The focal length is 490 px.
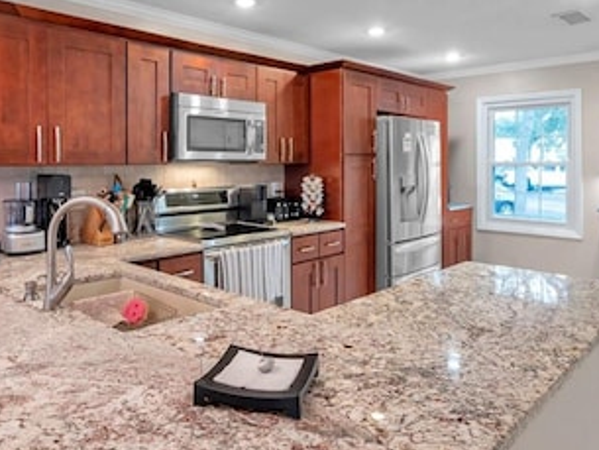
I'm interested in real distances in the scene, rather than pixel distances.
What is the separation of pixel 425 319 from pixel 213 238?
1983 millimetres

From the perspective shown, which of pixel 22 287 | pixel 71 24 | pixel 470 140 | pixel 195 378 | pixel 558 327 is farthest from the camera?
pixel 470 140

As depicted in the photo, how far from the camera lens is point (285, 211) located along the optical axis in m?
4.17

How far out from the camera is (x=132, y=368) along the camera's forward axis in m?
1.10

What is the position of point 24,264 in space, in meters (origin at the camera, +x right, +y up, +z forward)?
(-1.30, -0.17, 2.31)

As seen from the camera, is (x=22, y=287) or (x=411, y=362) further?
(x=22, y=287)

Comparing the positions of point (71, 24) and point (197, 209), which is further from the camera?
point (197, 209)

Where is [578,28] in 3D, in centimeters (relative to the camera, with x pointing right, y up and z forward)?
(225, 161, 392)

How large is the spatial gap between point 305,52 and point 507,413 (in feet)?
13.6

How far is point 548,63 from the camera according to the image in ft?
16.6

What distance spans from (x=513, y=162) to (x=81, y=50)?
4601 millimetres

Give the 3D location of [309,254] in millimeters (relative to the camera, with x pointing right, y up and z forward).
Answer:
(59, -191, 3710)

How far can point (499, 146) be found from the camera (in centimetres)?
562

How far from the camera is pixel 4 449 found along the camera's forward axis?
78 centimetres

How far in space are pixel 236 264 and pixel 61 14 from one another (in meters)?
1.78

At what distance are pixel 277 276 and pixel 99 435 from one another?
8.61 feet

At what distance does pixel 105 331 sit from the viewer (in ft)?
4.43

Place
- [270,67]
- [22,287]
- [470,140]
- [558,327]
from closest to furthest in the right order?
1. [558,327]
2. [22,287]
3. [270,67]
4. [470,140]

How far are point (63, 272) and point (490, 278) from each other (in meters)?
1.73

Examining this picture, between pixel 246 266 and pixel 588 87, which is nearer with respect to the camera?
pixel 246 266

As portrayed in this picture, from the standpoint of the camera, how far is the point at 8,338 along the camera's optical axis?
1.28 meters

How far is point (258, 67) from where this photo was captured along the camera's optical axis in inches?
148

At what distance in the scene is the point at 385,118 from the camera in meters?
4.15
